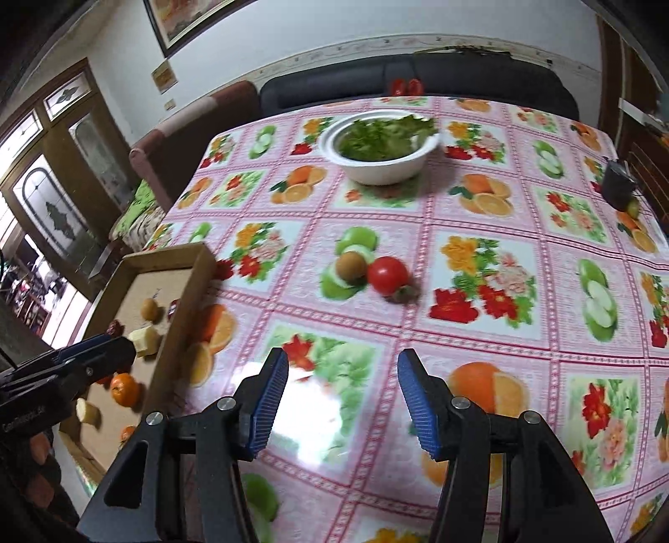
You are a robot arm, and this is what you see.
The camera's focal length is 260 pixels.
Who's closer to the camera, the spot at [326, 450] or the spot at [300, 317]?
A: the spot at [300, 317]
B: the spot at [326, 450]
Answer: B: the spot at [326, 450]
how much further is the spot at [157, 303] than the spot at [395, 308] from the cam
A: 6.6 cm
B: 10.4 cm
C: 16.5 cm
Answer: A: 6.6 cm
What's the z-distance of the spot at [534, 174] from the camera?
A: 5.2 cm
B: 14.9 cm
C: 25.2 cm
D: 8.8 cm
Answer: C: 25.2 cm
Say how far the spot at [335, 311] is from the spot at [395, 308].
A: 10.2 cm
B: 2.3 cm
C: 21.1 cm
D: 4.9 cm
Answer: D: 4.9 cm
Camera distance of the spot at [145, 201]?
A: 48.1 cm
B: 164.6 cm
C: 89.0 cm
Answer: B: 164.6 cm
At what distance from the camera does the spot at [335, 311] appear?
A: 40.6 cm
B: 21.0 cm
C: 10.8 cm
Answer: B: 21.0 cm
